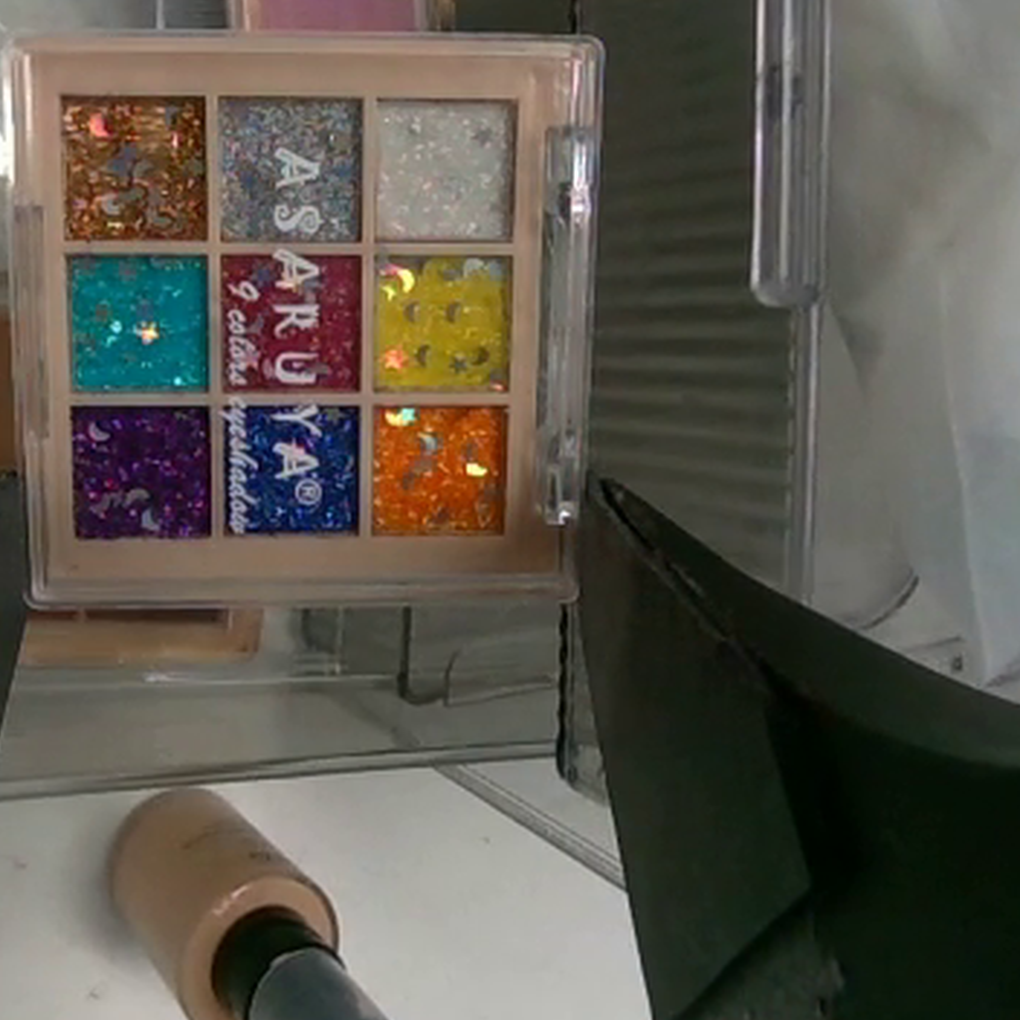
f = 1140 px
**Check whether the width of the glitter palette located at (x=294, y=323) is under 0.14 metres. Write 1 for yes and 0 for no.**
1

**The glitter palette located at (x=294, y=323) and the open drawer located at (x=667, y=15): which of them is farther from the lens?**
the open drawer

